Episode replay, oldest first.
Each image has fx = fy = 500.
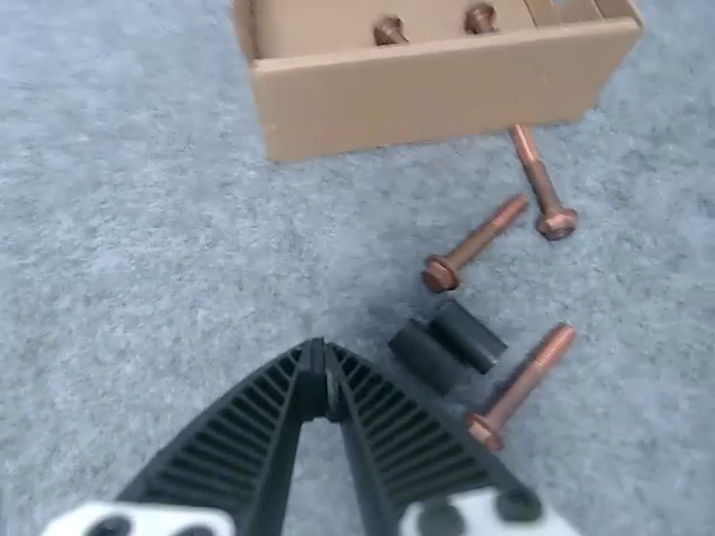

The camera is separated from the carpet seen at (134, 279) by twenty-five centimetres.
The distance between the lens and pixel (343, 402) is eleven centimetres.
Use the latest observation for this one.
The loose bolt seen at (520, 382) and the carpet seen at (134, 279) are nineteen centimetres apart.
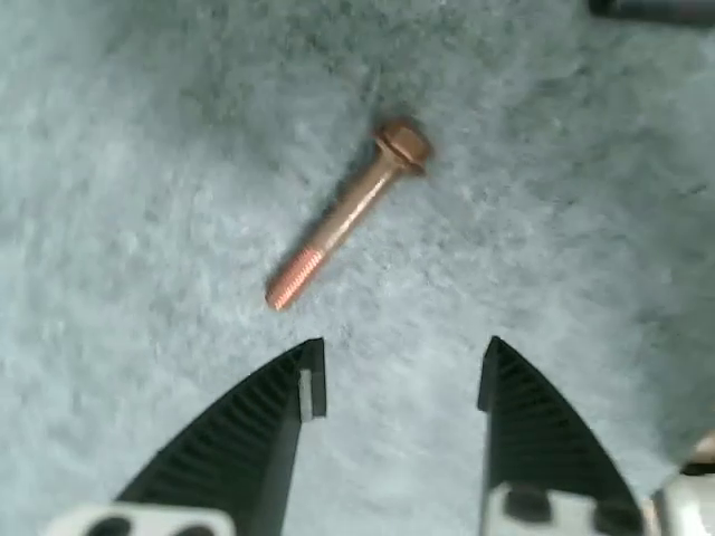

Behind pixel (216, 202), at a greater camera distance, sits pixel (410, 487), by six centimetres.
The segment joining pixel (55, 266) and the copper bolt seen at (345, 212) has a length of ten centimetres.
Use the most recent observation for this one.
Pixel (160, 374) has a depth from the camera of nineteen centimetres.
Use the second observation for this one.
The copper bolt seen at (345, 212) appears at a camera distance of sixteen centimetres.
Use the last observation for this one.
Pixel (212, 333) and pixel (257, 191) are six centimetres apart.
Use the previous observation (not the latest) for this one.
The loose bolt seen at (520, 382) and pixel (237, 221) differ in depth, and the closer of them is the loose bolt seen at (520, 382).
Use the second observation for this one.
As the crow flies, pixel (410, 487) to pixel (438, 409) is four centimetres.
